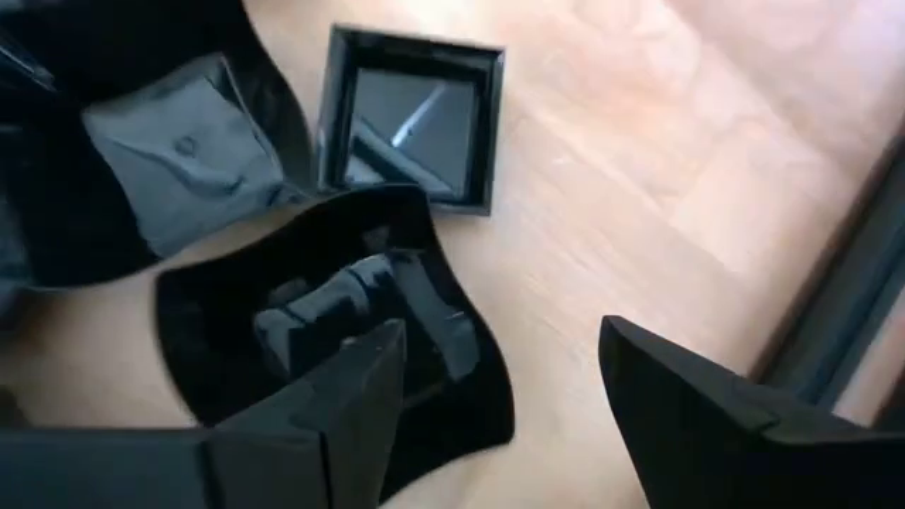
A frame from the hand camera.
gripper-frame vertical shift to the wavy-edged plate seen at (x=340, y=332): 26 millimetres down.
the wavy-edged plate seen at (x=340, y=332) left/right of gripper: Left.
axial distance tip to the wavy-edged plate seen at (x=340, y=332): 45 millimetres.
